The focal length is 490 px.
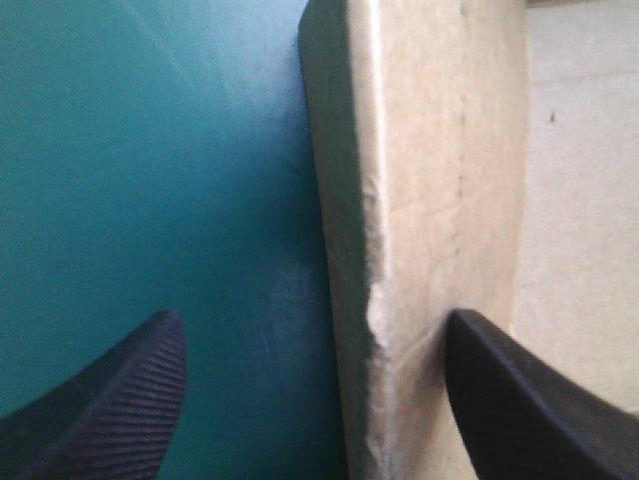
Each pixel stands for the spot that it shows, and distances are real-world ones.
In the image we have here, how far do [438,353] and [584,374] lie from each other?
0.136m

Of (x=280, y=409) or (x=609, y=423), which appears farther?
(x=280, y=409)

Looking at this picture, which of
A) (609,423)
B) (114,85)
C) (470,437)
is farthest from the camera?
(114,85)

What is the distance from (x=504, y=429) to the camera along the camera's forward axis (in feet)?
0.294

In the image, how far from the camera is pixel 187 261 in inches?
7.70

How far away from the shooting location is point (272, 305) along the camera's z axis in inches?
7.95

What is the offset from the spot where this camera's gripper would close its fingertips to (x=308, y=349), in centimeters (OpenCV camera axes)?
(-0.5, 2.5, 8.7)

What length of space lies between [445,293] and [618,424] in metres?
0.050

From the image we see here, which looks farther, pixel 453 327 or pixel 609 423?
pixel 453 327

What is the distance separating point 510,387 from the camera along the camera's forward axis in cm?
8.7

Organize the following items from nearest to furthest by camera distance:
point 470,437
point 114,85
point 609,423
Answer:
point 609,423
point 470,437
point 114,85

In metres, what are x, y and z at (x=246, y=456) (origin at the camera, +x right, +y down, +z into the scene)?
(-0.030, 0.103, 0.213)

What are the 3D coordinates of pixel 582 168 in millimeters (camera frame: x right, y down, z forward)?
(106, -19, 198)

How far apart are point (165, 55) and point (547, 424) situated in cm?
16.5

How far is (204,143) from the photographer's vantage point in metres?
0.187

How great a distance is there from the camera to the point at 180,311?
0.199m

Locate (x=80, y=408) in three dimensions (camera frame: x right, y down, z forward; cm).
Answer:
(-3.6, 2.9, 7.6)

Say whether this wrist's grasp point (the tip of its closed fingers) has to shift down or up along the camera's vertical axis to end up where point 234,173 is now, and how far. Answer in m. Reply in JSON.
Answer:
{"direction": "up", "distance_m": 0.048}

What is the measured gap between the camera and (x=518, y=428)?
0.274ft

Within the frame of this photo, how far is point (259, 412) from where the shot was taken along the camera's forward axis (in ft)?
0.690

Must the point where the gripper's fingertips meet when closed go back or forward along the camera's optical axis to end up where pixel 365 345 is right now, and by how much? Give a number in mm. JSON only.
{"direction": "back", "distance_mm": 24}

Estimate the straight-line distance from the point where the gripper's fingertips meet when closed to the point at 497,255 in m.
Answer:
0.075

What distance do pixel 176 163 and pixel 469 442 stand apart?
0.137 meters

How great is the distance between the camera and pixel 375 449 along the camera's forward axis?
9.9 cm

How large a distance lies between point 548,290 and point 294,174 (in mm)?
116

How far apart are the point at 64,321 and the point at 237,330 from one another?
0.221 ft
